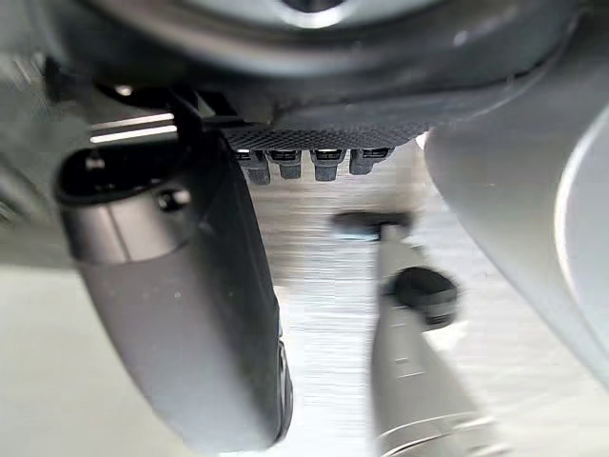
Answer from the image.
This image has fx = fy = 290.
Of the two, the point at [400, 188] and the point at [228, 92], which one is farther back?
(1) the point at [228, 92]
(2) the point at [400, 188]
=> 2
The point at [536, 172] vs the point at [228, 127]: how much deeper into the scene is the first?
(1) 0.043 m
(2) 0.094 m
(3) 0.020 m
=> 1
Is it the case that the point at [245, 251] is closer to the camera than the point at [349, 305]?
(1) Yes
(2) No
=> 1
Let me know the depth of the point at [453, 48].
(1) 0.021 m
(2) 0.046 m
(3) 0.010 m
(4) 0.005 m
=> 2
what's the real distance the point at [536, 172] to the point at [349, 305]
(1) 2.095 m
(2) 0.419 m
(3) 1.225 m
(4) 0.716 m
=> 4
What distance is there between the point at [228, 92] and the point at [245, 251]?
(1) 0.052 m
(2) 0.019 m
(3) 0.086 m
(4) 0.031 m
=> 4
